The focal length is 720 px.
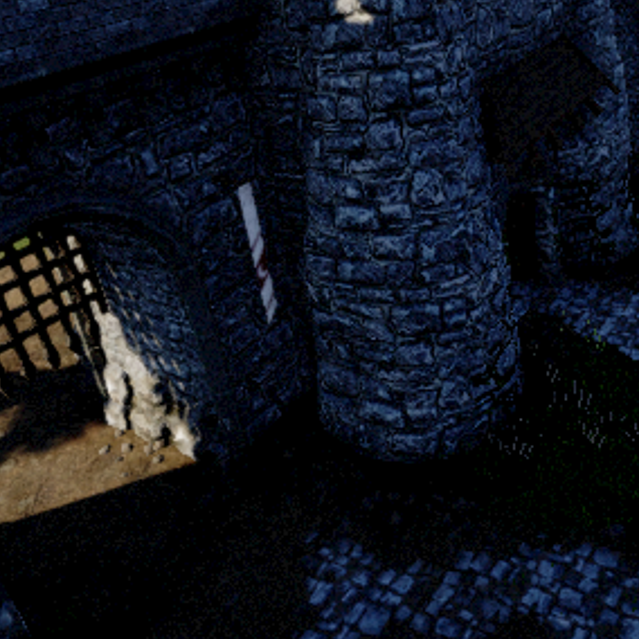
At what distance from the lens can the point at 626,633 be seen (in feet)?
35.0

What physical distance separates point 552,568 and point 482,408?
11.0ft

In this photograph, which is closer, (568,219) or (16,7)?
(16,7)

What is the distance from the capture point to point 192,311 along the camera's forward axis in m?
13.6

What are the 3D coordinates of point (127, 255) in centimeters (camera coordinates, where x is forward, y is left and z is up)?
(1429, 360, 133)

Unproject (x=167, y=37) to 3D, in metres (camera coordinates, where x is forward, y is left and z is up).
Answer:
(11.16, 2.32, 4.46)

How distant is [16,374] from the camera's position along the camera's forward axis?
20.7m

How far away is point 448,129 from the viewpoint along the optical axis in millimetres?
11902

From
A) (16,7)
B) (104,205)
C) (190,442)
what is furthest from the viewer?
(190,442)

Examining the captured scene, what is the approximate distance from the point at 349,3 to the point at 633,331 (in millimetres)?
10473

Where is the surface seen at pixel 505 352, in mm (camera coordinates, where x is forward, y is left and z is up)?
(14356, -3808, -596)

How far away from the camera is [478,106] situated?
12.9 m

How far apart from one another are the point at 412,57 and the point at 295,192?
4.01 m

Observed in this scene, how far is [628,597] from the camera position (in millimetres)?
11136

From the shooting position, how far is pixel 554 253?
18655mm

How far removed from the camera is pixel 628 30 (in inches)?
889

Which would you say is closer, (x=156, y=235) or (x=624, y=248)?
(x=156, y=235)

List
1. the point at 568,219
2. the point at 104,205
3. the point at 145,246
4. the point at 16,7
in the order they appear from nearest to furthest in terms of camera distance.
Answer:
the point at 16,7, the point at 104,205, the point at 145,246, the point at 568,219

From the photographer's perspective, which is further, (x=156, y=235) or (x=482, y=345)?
(x=482, y=345)

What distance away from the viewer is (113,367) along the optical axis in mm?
17023

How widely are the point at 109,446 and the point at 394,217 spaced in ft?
29.2

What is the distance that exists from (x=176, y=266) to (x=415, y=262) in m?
4.20

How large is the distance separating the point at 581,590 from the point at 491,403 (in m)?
3.95
